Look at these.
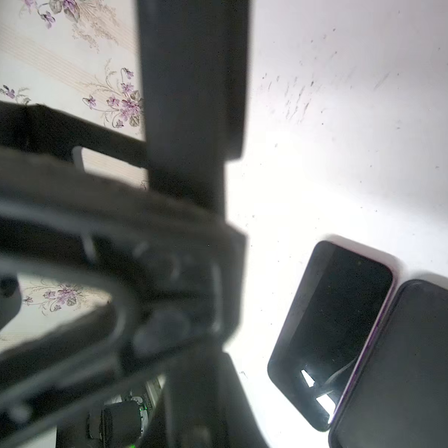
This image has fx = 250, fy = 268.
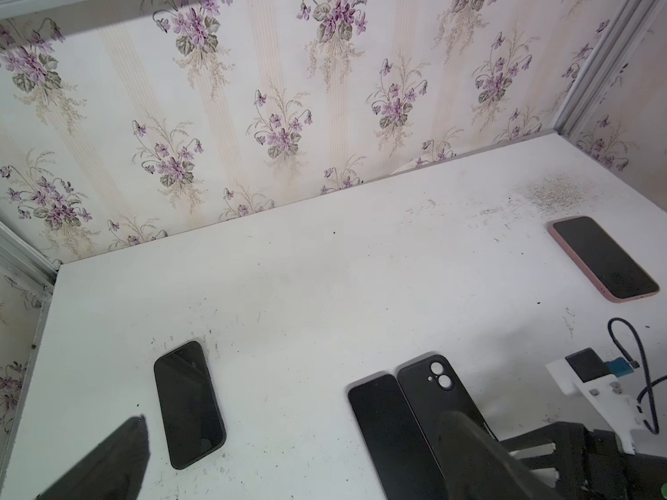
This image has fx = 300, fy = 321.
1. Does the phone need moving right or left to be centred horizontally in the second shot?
Right.
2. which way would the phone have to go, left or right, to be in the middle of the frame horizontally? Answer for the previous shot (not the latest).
Left.
